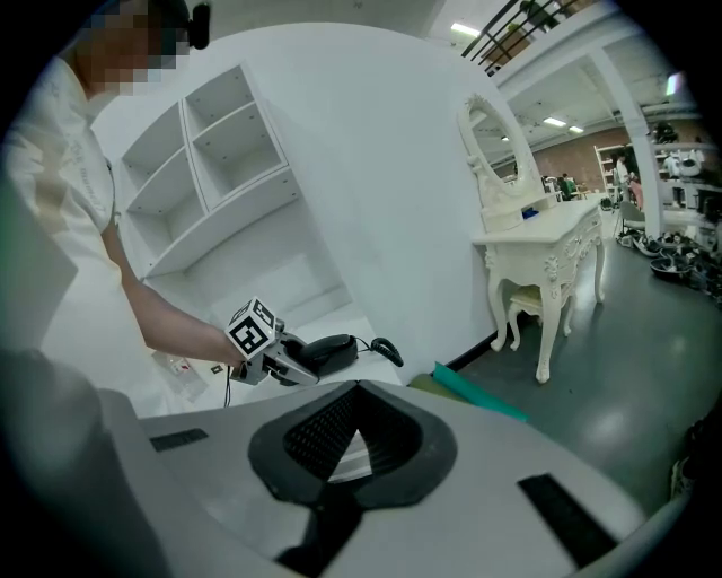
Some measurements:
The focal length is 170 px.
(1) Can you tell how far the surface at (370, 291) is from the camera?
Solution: around 75.5 centimetres
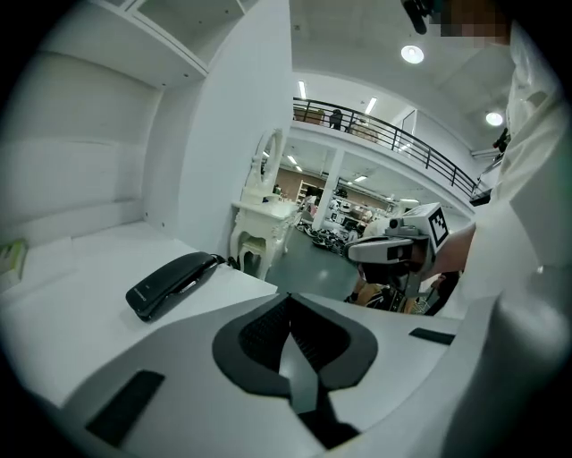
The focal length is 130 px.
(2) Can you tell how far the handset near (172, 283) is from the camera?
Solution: around 17.0 centimetres
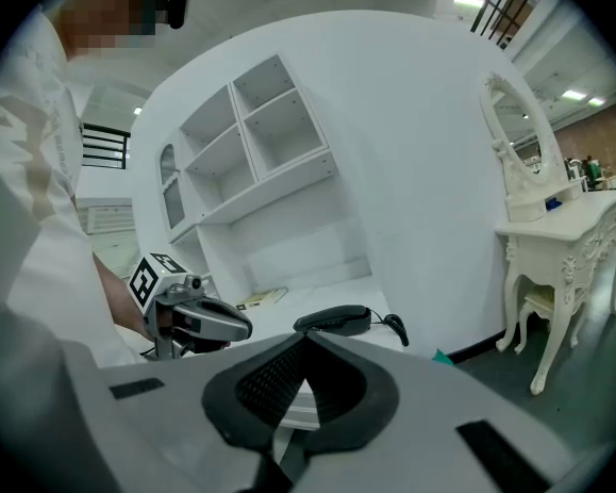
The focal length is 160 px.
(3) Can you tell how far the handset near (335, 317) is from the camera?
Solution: around 34.2 centimetres
